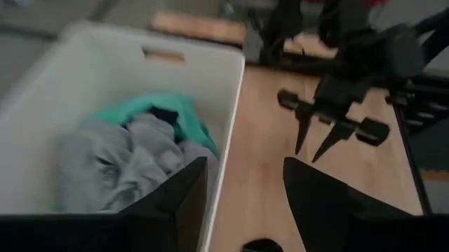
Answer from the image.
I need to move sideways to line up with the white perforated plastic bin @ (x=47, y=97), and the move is 0.27m left.
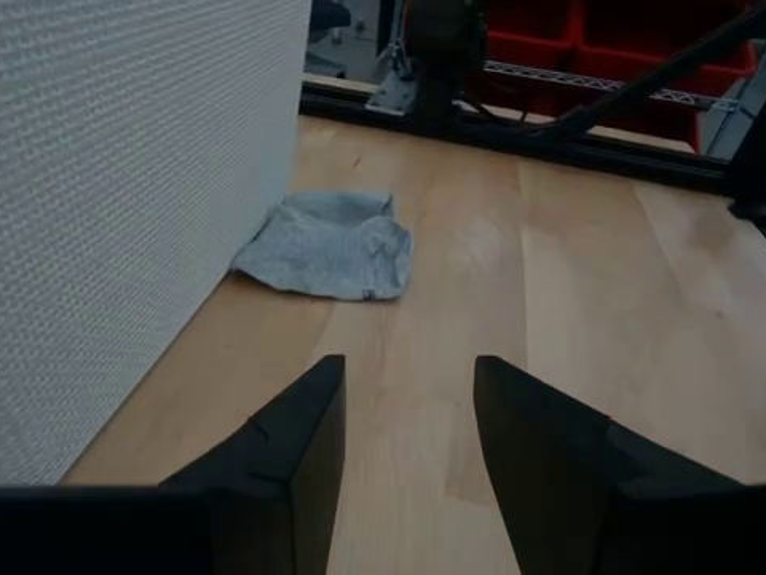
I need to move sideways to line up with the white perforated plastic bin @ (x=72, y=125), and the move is 0.11m left.
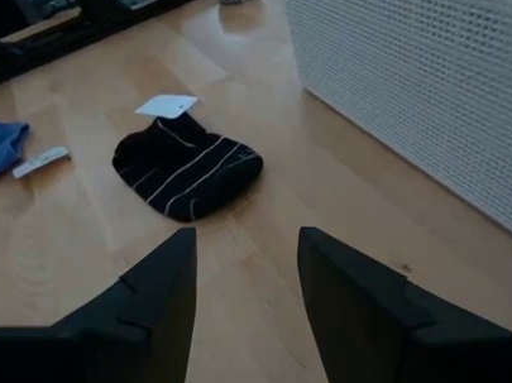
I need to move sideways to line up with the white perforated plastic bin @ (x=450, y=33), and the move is 0.11m right.
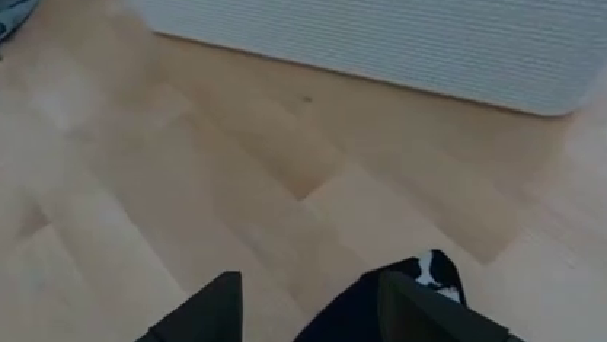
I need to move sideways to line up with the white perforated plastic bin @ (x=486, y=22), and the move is 0.10m right.
